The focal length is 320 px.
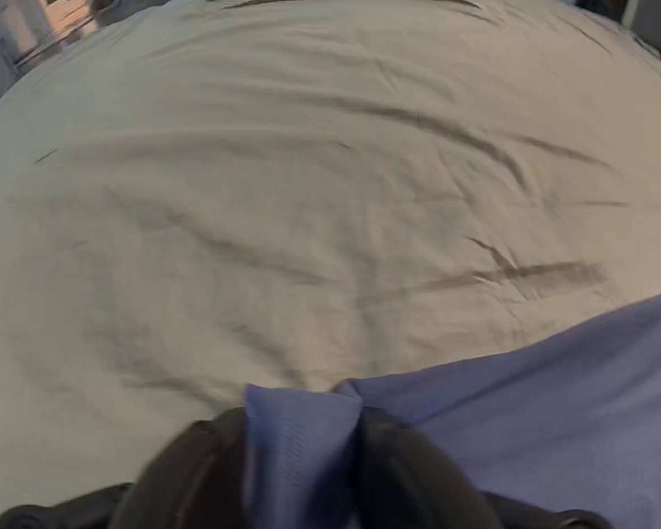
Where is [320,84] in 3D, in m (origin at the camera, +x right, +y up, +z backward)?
(-0.006, 0.131, -0.208)

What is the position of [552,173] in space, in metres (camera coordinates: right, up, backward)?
(0.136, 0.056, -0.159)

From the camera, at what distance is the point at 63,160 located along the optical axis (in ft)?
0.642

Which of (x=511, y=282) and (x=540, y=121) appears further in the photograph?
(x=540, y=121)

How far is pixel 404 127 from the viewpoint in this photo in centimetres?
17.8

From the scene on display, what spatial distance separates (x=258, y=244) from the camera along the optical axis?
139 millimetres

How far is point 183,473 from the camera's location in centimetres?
6.2

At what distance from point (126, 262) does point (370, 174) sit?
0.435 feet

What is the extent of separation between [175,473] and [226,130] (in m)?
0.187

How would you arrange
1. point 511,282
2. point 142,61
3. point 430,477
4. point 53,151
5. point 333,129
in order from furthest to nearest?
point 142,61
point 53,151
point 333,129
point 511,282
point 430,477

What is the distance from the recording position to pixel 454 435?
0.099 metres

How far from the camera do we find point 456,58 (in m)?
0.234

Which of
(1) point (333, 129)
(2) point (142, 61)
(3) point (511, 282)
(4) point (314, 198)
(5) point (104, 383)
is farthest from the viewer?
(2) point (142, 61)

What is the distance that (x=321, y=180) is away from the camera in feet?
0.515

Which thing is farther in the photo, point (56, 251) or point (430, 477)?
point (56, 251)

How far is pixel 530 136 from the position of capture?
0.581 feet

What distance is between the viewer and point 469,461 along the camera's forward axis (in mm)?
94

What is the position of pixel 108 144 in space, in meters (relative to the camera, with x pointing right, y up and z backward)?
(-0.170, 0.095, -0.194)

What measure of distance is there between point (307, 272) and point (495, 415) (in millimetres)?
95

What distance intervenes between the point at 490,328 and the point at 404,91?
0.170m

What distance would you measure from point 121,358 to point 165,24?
534 mm

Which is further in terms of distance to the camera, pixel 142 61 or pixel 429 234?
pixel 142 61

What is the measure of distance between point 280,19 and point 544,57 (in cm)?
31.1
